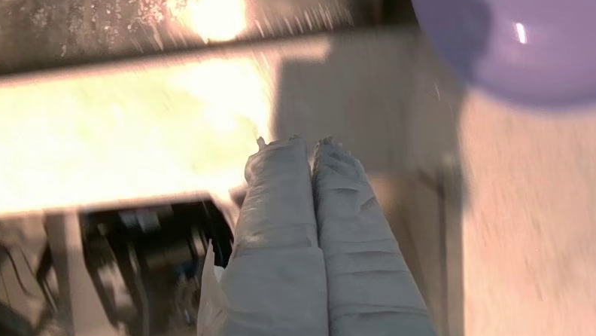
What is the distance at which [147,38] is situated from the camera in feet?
1.755

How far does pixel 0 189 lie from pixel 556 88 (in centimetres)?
40.1

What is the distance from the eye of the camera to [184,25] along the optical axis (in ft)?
1.750

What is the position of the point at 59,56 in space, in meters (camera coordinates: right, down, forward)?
(-0.274, -0.129, 0.537)

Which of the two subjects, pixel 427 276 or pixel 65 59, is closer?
pixel 427 276

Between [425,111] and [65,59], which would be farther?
[65,59]

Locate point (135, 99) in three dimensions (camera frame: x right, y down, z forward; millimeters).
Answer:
(-117, -49, 340)

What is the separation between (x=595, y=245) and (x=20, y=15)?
60.7 centimetres

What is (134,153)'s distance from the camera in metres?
0.347

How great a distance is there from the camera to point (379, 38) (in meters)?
0.340

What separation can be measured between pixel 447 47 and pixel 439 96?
3.8 centimetres

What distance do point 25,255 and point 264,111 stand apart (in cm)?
100.5

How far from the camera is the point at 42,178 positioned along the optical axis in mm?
349

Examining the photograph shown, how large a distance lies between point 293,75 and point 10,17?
1.299 ft

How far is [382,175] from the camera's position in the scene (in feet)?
1.166

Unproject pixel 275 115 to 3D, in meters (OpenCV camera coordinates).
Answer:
(-0.017, -0.037, 0.345)

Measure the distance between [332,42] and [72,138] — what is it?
0.654ft

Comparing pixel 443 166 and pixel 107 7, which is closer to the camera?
pixel 443 166

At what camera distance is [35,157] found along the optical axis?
1.133 ft

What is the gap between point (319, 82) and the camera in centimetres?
34.3

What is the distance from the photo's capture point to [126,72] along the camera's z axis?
33.6 cm
